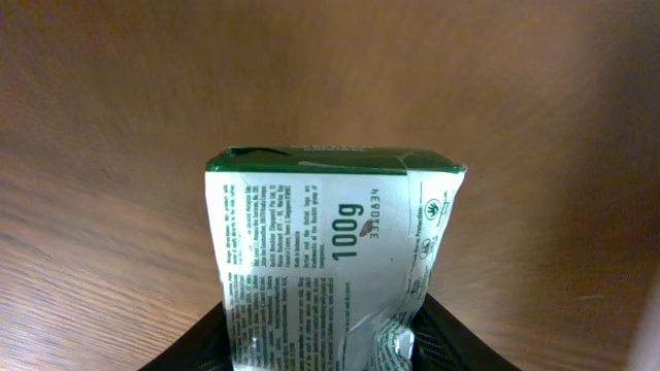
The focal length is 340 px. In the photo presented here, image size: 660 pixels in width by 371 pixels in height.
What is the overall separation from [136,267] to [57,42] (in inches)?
4.25

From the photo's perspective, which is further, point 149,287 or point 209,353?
point 149,287

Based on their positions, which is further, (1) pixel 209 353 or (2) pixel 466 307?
(2) pixel 466 307

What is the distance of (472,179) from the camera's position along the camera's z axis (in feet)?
0.523

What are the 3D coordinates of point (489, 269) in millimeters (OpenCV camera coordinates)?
(75, 40, 159)

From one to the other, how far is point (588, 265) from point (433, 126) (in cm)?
10.2

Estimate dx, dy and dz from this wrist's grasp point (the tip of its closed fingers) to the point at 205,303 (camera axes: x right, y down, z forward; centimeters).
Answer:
(-5.5, 1.9, 5.4)

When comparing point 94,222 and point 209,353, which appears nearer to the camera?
point 209,353

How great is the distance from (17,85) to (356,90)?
152 mm

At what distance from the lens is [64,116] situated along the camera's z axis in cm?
14.9

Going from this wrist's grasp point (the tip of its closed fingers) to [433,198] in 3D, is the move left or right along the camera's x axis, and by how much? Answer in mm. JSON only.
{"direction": "right", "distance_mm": 21}

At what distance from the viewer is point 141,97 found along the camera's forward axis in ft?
0.498

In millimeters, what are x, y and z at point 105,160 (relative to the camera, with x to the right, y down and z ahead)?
(-102, -12, 150)

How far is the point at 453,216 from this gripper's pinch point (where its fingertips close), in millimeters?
88

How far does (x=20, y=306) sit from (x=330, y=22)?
0.618 ft

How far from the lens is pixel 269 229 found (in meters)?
0.066

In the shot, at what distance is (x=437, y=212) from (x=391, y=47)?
117 millimetres

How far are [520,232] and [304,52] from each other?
0.440 feet

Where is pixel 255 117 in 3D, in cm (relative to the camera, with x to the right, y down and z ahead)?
(-3.5, -3.1, 15.4)

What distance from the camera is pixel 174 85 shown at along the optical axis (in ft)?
0.502

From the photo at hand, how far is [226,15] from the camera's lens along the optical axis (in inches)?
6.12

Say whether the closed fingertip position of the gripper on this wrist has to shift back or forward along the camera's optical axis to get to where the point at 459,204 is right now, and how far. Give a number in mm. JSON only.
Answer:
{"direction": "forward", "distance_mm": 63}

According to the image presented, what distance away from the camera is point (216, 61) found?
0.154 metres

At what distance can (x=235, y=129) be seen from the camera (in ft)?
0.504

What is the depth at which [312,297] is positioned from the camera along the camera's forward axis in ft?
0.228
